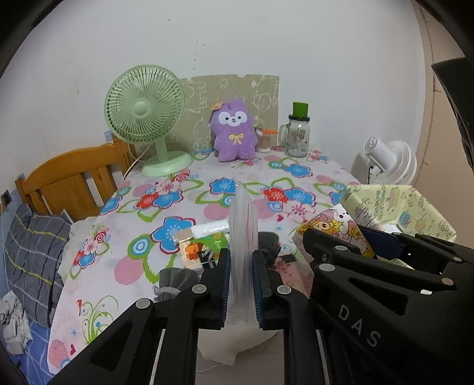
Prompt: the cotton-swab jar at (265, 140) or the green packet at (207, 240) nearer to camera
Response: The green packet is the nearer one.

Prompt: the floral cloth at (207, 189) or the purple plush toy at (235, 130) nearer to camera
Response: The floral cloth is the nearer one.

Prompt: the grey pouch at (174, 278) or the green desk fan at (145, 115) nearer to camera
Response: The grey pouch is the nearer one.

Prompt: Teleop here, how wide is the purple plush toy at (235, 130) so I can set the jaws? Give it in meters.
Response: Best guess: 0.133 m.

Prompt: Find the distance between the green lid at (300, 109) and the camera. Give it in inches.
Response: Depth: 19.6 in.

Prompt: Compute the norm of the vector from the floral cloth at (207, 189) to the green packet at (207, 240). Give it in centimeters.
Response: Roughly 18.7 cm in a straight line.

